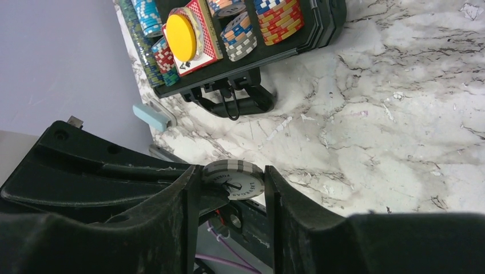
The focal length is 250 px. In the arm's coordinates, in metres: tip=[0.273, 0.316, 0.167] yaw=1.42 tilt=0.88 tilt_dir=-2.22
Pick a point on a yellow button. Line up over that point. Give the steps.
Yellow button: at (181, 36)
Spot straight below the gripper: (235, 169)
Error right in the picture: about -0.163 m
Error up in the picture: about 0.058 m
Picture right, in the arm's axes = (cos(yaw), sin(yaw)) = (cos(1.42), sin(1.42)) = (0.150, 0.989)
Picture up, in the arm's axes = (-sin(yaw), cos(yaw)) = (-0.989, 0.150)
Move = error right * picture right + error up * picture up = -0.163 * (0.150, 0.989) + 0.058 * (-0.989, 0.150) = (-0.082, -0.153) m
Goal = tip + move = (0.273, 0.316) + (-0.082, -0.153) = (0.191, 0.163) m
Distance to move = sqrt((-0.082)^2 + (-0.153)^2) = 0.174 m
Lined up before moving (within 0.02 m)? 0.174 >= 0.02, so no
